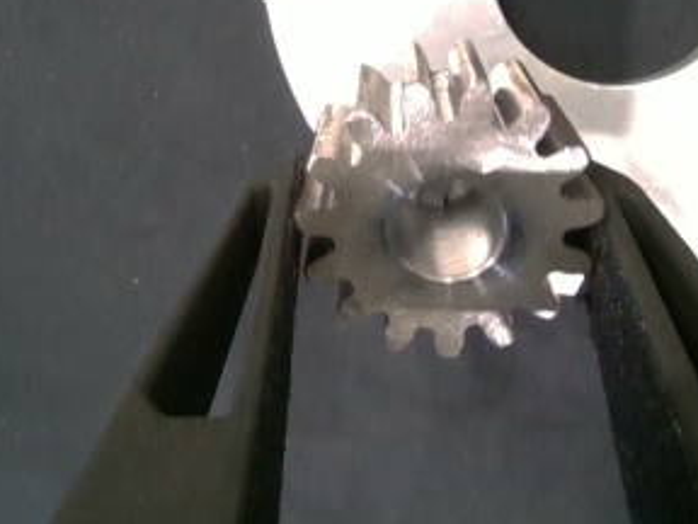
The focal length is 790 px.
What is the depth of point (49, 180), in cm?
17.3
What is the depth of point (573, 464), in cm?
18.4
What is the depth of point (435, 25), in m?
0.154
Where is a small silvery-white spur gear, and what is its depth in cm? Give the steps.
Location: (449, 192)
Opposite edges: (341, 284), (553, 115)
Size in the image = √((553 − 341)² + (284 − 115)²) = 271 px
Physical size ≈ 3.7 cm
Distance from the camera = focal length × physical size / size in the image = 790 × 3.7 / 271 = 10.8 cm
